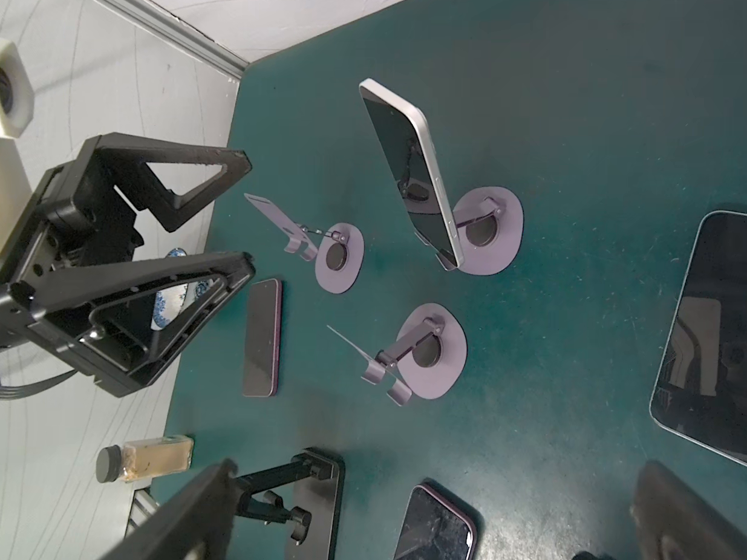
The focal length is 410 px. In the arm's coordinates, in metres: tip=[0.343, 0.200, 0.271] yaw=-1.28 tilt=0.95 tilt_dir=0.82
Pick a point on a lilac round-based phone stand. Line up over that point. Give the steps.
Lilac round-based phone stand: at (435, 378)
Going straight down, the gripper lands at: (634, 429)
Offset right in the picture ≈ -0.173 m
Offset up in the picture ≈ 0.036 m
Picture right, in the arm's axes = (cos(yaw), sin(yaw)) = (cos(-1.28), sin(-1.28)) = (0.287, -0.958)
Picture up, in the arm's axes = (-sin(yaw), cos(yaw)) = (0.958, 0.287)
Move = offset right × picture right + offset up × picture up = -0.173 × (0.287, -0.958) + 0.036 × (0.958, 0.287) = (-0.015, 0.176) m
New position = tip + move = (0.343, 0.200) + (-0.015, 0.176) = (0.328, 0.376) m
Length of the move = √((-0.015)² + 0.176²) = 0.177 m
Lined up to begin with (within 0.02 m)? 0.177 ≥ 0.02, so no
